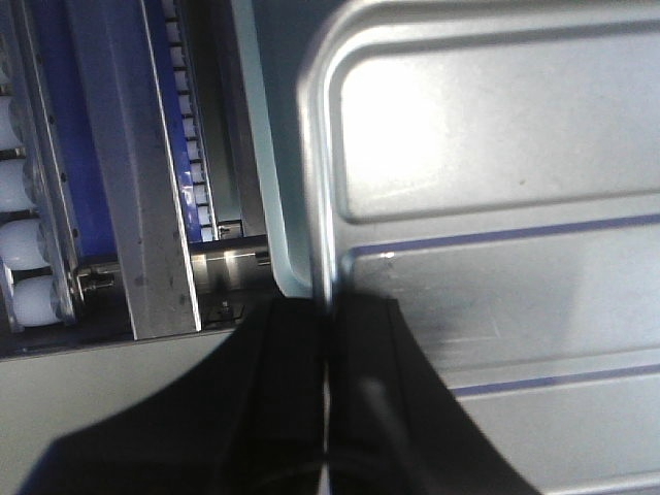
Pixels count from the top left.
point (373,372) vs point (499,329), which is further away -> point (499,329)
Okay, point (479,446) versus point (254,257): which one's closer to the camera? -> point (479,446)
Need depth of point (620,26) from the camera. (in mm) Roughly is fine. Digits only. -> 108
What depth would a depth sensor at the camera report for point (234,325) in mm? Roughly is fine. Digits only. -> 300
